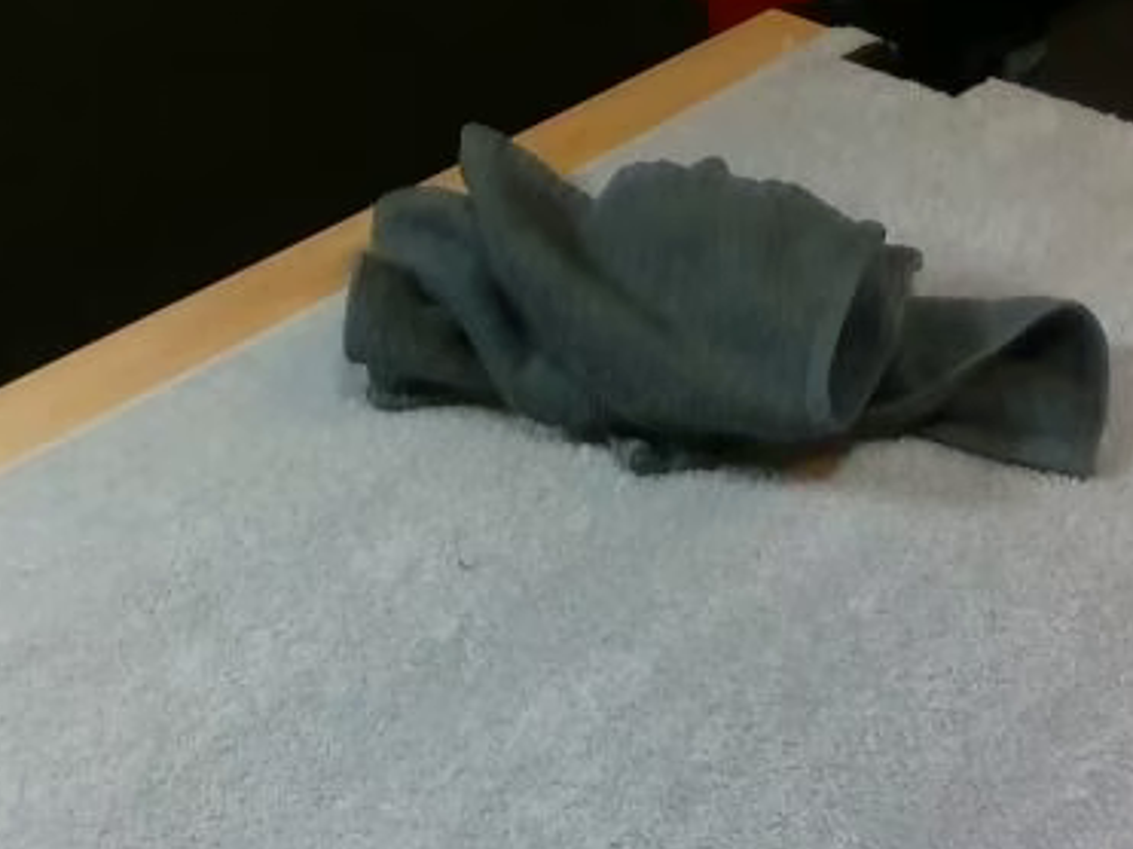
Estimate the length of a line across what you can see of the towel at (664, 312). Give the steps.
Actual span: about 26.4 cm
Opposite edges: (359, 269), (1106, 375)
Span in the image = sqrt((1106 - 359)^2 + (375 - 269)^2) = 754 px
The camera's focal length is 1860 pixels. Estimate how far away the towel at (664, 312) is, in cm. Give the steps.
Distance = focal length * actual span / span in the image = 1860 * 26.4 / 754 = 65.1 cm
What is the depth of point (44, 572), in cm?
61.7
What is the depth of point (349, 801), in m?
0.533
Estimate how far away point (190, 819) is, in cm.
53.4
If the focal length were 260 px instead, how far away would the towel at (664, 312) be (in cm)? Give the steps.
Distance = focal length * actual span / span in the image = 260 * 26.4 / 754 = 9.1 cm
